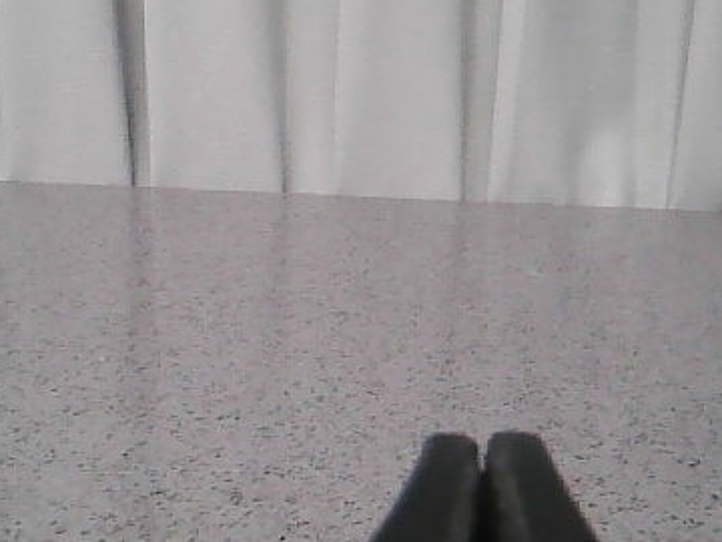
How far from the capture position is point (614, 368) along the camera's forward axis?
47.7 cm

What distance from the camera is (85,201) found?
72.9 centimetres

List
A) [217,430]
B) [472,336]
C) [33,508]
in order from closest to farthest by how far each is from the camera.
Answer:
[33,508] → [217,430] → [472,336]

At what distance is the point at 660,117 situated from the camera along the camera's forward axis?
0.748m

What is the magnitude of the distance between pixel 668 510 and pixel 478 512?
290mm

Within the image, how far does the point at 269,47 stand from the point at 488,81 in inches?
6.52

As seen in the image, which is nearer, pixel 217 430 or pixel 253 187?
pixel 217 430

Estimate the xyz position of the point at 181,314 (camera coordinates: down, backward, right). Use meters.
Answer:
(0.022, -0.531, -0.094)

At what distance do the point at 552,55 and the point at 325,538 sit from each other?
48.3cm

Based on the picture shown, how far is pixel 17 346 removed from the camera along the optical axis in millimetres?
491

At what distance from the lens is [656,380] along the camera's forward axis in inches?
18.30

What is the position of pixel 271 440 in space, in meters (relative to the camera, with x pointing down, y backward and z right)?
(0.068, -0.407, -0.035)

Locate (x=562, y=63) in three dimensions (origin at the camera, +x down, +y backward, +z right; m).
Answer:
(-0.156, -0.731, 0.151)

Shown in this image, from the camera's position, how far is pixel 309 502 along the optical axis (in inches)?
14.31

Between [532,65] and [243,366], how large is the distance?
36.8 centimetres

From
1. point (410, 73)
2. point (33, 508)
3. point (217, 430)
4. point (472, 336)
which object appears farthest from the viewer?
point (410, 73)

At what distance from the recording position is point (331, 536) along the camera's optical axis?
0.344 meters

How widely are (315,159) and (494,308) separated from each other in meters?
0.264

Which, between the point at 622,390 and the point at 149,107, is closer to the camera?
the point at 622,390

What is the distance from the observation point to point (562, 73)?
28.87 inches

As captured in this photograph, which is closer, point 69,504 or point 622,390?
point 69,504

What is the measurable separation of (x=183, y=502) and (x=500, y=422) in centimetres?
13.7

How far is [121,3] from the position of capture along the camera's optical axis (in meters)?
0.720
